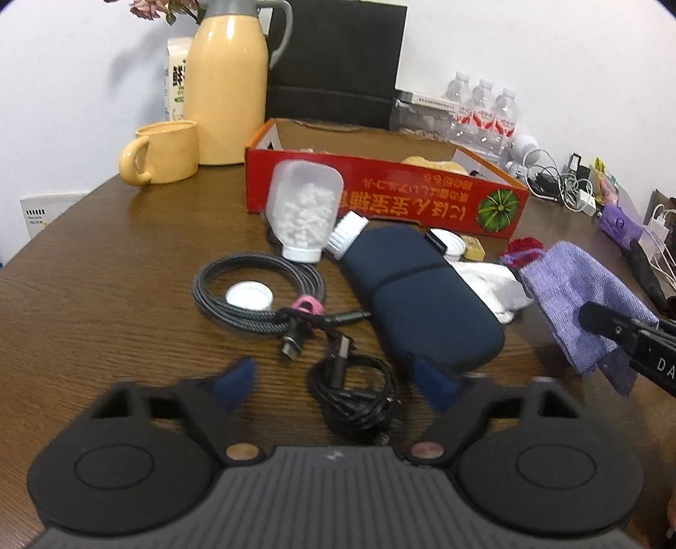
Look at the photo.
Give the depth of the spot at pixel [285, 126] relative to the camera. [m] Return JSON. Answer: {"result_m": 0.466}
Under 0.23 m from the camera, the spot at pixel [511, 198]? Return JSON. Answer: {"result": false}
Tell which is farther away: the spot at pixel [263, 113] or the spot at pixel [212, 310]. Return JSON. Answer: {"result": "spot at pixel [263, 113]"}
